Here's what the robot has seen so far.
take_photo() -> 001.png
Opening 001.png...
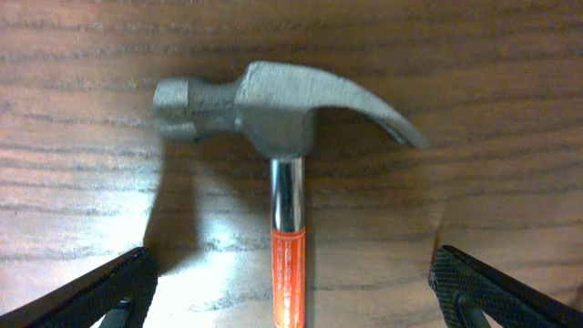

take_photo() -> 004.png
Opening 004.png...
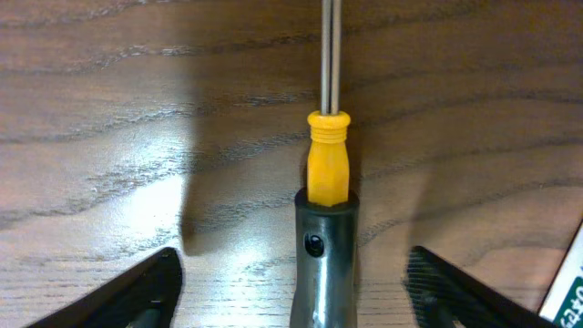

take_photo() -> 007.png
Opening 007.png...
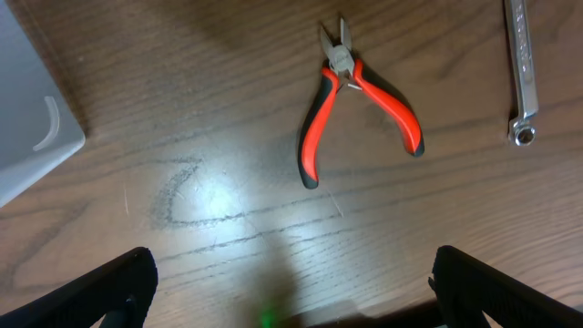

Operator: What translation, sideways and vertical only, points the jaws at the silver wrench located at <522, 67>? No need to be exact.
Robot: Getting the TCP in line with the silver wrench located at <522, 67> takes 0.15 meters right and 0.05 meters up.
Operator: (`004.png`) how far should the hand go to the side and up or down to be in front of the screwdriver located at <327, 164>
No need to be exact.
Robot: Lining the jaws up with the screwdriver located at <327, 164> requires a translation of 0.01 meters right and 0.04 meters up.
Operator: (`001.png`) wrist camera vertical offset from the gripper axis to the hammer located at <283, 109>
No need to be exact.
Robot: The gripper's vertical error to the hammer located at <283, 109>, expressed in its own frame, is 0.05 meters up.
